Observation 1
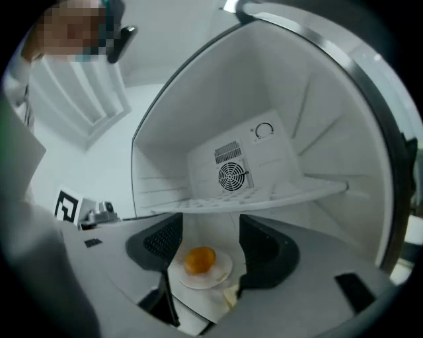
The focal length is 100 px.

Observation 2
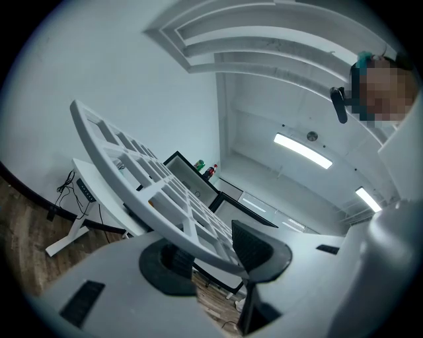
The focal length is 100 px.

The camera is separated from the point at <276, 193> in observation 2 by 258.0 centimetres.
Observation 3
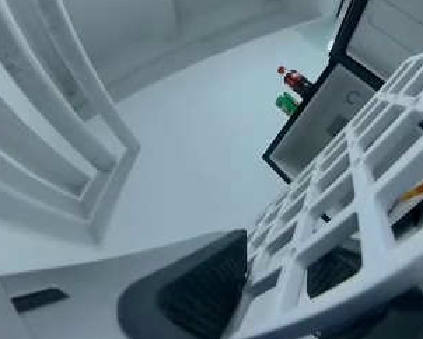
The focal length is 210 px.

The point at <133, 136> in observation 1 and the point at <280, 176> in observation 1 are 41.1 centimetres apart.
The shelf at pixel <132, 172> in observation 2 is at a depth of 6.2 centimetres.
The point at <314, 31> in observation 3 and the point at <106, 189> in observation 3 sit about 254.7 centimetres from each other.
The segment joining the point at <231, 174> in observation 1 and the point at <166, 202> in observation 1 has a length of 21.1 centimetres.
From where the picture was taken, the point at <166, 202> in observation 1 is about 28.0 centimetres away.
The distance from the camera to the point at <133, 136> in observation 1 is 24.8 centimetres.
